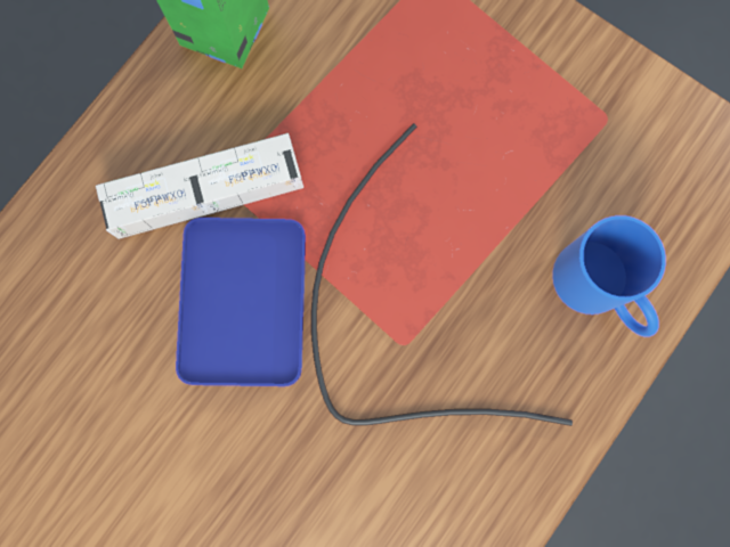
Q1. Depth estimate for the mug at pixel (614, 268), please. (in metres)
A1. 0.784

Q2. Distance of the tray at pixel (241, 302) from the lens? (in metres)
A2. 0.778

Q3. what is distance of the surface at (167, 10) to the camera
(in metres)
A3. 0.751

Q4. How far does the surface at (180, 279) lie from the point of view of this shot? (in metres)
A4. 0.772

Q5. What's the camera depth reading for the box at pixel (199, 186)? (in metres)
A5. 0.760

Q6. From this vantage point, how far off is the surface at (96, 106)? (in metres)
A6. 0.817

